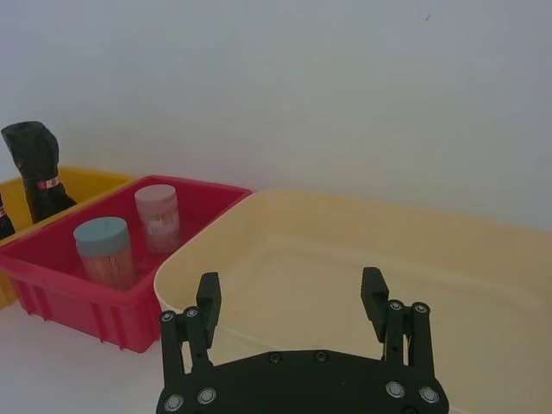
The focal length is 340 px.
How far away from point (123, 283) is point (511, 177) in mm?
447

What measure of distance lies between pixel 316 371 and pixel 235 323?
0.832ft

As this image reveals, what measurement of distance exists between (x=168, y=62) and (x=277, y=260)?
0.980 ft

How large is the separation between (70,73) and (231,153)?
0.896 ft

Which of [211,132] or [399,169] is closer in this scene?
[399,169]

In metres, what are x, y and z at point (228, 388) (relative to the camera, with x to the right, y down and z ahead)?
(-0.015, 0.055, 0.102)

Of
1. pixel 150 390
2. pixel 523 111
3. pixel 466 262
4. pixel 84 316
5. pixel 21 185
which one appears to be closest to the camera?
pixel 150 390

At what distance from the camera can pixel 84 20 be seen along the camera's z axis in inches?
17.98

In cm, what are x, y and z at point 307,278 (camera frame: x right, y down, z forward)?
(3.6, 8.5, 40.7)

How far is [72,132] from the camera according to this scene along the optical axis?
0.545 m

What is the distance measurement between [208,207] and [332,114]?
0.715 ft

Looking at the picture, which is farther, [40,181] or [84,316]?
[40,181]

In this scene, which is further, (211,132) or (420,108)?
(211,132)

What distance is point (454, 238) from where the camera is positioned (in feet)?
1.296

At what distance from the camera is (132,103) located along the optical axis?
1.614 ft

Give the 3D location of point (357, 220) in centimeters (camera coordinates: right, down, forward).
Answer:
(10.2, 1.7, 43.3)

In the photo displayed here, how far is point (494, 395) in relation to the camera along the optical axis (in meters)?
0.275

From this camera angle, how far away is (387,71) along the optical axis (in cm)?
37.7

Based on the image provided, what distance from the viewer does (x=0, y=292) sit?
0.349 m

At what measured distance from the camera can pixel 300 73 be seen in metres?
0.406

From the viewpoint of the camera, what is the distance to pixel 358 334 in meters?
0.331

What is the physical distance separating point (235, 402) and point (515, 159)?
0.409 meters

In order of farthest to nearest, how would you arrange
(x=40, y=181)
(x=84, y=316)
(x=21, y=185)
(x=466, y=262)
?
1. (x=21, y=185)
2. (x=40, y=181)
3. (x=466, y=262)
4. (x=84, y=316)
